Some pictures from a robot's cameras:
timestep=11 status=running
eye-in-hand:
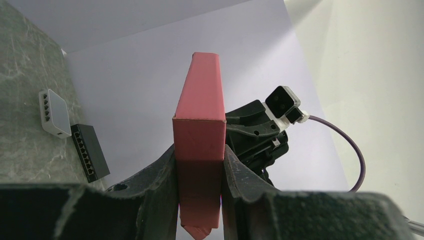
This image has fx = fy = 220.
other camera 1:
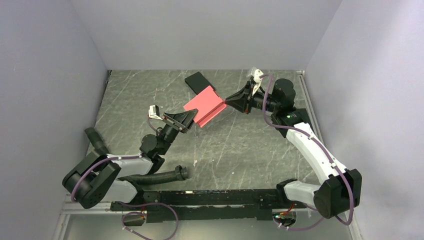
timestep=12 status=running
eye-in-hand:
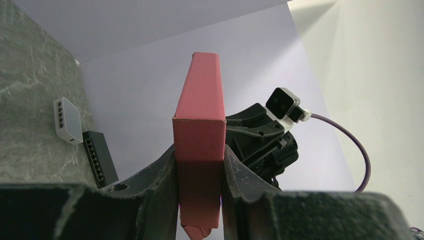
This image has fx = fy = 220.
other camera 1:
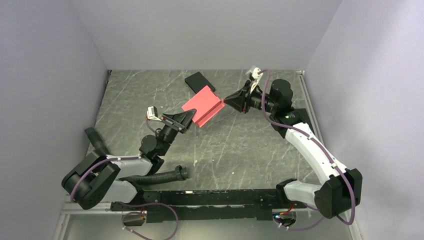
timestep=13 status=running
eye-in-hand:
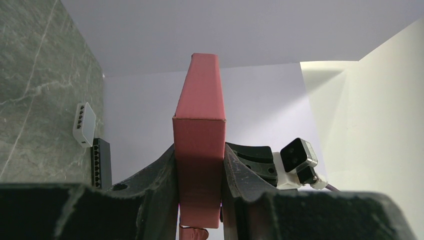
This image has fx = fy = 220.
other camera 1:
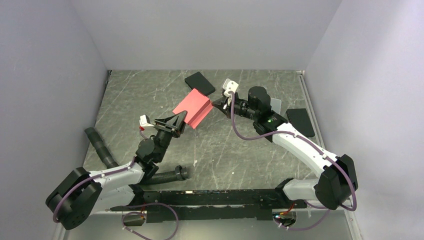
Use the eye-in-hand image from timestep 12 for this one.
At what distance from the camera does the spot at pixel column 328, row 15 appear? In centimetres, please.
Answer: about 101.0 cm
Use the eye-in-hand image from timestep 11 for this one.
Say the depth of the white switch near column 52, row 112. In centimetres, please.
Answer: about 47.7 cm
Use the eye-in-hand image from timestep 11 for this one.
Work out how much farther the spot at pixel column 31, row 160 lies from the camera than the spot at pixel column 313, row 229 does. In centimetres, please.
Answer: about 35.8 cm
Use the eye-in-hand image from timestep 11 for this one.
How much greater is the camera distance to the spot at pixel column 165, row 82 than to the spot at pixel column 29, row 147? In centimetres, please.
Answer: about 40.7 cm
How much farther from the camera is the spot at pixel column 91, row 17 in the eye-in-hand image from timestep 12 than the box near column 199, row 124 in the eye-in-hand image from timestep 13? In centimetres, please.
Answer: 52.1 cm
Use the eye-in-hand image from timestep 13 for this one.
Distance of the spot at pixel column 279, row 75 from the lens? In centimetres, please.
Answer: about 100.8 cm
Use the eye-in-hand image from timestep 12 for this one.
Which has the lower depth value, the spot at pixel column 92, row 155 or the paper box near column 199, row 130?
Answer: the paper box near column 199, row 130
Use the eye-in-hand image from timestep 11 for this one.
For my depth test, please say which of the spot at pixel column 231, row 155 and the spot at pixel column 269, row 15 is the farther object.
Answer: the spot at pixel column 269, row 15
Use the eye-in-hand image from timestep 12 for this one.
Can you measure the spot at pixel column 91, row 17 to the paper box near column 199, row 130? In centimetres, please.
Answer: about 69.7 cm
